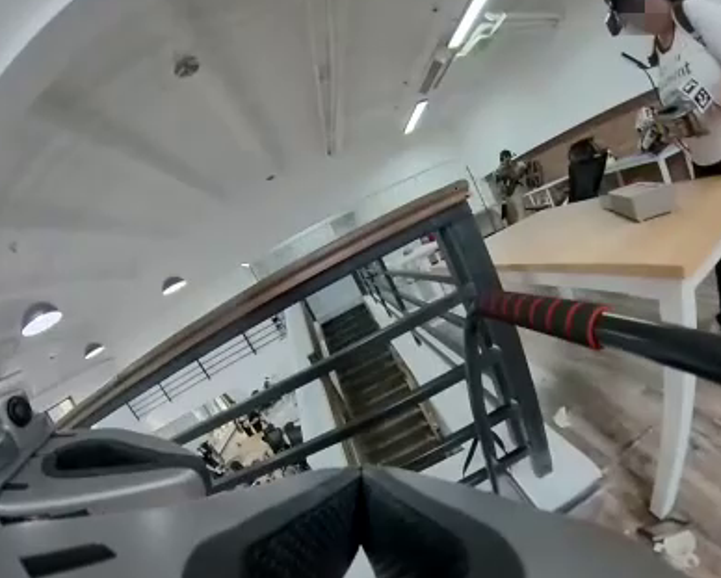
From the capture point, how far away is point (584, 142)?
5.694ft

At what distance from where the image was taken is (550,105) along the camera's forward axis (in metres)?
3.536

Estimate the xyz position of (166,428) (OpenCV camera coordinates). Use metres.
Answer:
(-5.406, 3.690, 6.184)

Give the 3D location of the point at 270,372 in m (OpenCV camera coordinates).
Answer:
(-2.269, 2.060, 6.594)

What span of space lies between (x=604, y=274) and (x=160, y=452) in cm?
70.9

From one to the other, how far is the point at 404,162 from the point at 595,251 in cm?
657.0

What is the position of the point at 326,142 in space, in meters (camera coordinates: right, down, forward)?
(-0.678, -2.974, 5.427)

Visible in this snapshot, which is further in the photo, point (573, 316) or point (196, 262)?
point (196, 262)

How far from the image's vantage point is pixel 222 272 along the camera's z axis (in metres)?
6.769

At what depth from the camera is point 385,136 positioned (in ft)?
20.193

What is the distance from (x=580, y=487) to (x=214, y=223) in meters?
7.269

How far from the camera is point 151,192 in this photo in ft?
13.920

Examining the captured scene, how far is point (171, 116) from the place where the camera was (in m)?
3.005

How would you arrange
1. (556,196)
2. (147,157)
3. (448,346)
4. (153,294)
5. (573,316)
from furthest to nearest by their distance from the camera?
(153,294) > (556,196) > (147,157) > (448,346) > (573,316)

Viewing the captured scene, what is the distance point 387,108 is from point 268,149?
7.877 ft

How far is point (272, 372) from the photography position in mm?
6596

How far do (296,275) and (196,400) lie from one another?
25.096ft

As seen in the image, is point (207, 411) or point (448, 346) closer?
point (448, 346)

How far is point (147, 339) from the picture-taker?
6067 mm

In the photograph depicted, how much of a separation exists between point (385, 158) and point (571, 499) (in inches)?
270.83

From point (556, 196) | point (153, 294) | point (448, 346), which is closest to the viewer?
point (448, 346)

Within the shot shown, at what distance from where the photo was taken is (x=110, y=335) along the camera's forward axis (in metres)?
5.517

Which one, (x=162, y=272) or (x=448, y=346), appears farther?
(x=162, y=272)
